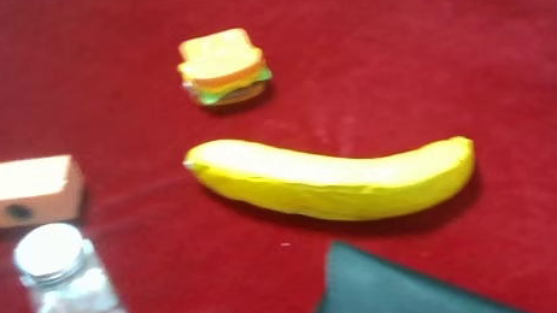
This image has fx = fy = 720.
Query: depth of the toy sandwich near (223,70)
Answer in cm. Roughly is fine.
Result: 53 cm
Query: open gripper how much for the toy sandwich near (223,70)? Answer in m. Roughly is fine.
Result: 0.06 m
